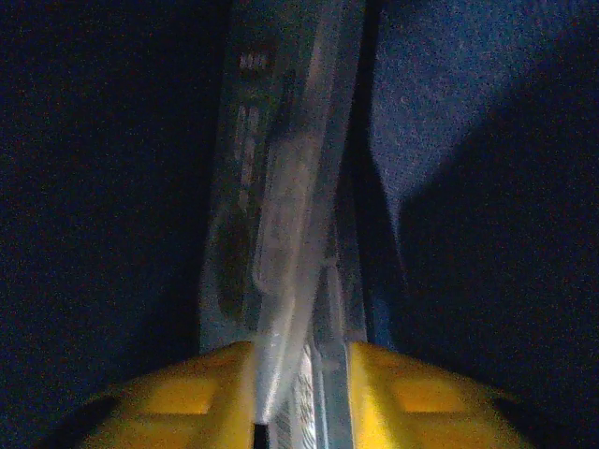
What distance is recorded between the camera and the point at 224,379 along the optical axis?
0.231 feet

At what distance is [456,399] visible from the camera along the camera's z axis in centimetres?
6.5

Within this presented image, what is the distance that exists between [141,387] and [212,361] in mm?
15

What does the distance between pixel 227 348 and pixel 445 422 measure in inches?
1.91

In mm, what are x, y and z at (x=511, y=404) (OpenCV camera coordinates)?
(36, 31, 62)

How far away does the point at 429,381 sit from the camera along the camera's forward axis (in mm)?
71

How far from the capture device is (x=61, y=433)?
0.055 meters

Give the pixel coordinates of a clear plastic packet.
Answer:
(281,234)

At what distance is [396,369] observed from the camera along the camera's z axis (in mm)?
74

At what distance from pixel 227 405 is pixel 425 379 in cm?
3.8

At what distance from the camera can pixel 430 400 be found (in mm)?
72

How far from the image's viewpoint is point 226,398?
6.4 cm

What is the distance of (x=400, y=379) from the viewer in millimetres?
71

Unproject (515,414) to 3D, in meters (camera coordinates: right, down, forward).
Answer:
(0.035, 0.032, 0.059)
